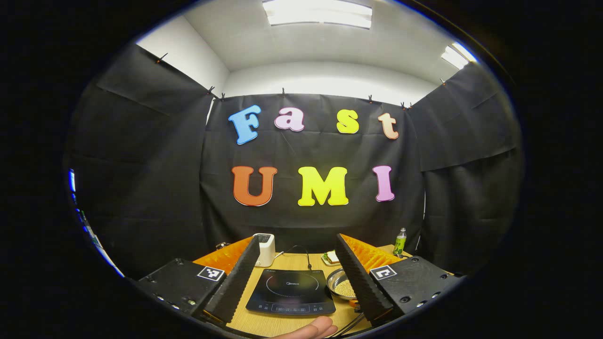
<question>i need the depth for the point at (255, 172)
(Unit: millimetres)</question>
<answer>The distance between the lens and the point at (255, 172) is 991 millimetres.</answer>
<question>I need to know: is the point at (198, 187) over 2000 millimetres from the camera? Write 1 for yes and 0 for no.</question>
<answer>0</answer>
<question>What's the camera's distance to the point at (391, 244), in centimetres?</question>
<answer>The point at (391, 244) appears at a camera distance of 81.9 centimetres.</answer>
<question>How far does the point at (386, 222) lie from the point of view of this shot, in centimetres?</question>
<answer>From the lens, the point at (386, 222) is about 89.4 centimetres away.</answer>
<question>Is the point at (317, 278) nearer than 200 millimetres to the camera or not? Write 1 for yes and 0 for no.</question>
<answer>0</answer>
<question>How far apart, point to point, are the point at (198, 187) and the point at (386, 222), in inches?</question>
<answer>Straight-line distance, the point at (198, 187) to the point at (386, 222): 53.2 inches.</answer>
